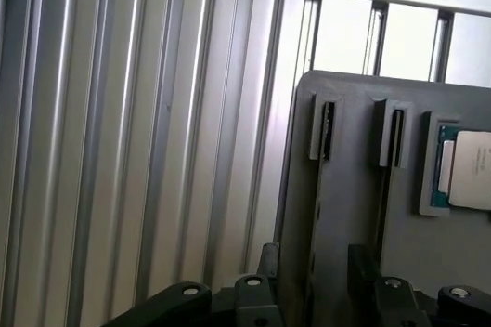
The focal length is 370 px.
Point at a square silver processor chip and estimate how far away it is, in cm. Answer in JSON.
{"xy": [486, 159], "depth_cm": 19.7}
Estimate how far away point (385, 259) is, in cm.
21.2
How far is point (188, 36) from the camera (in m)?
0.21
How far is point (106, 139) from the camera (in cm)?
21.6
